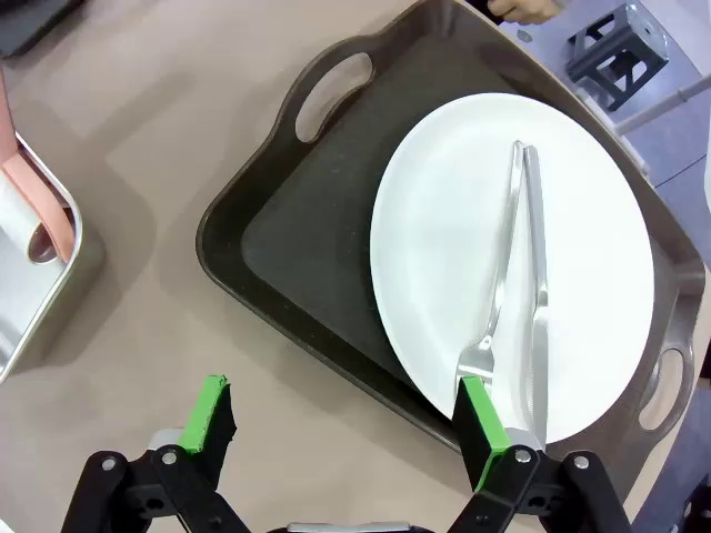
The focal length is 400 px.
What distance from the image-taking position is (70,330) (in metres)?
0.21

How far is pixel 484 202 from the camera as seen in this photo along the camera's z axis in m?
0.27

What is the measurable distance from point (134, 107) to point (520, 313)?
1.004 feet

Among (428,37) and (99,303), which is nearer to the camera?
(99,303)

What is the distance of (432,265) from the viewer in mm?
254

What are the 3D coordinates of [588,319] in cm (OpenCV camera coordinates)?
(17.9, 3.5, 27.5)

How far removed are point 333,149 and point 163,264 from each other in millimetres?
131

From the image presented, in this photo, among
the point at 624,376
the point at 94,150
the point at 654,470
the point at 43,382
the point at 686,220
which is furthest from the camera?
the point at 686,220

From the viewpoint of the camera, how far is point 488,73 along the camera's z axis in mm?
290

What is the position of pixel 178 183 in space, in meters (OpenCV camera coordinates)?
(-0.113, -0.057, 0.233)

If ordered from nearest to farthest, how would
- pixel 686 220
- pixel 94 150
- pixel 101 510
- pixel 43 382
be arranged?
1. pixel 101 510
2. pixel 43 382
3. pixel 94 150
4. pixel 686 220

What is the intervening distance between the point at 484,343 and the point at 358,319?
0.09m

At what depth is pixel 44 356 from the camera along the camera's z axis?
0.661 feet

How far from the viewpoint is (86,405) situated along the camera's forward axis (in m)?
0.20

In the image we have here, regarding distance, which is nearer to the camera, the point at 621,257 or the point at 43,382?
the point at 43,382

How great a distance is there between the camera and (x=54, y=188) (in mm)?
173

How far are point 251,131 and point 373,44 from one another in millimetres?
107

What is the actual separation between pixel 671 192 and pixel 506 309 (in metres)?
1.84

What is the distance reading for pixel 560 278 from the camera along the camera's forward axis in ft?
0.91

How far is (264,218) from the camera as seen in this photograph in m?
0.24

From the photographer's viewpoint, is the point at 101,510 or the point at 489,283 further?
the point at 489,283

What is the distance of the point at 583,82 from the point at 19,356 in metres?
2.00

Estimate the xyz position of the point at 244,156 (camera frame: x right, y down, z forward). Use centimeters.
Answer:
(-7.2, -7.6, 24.4)
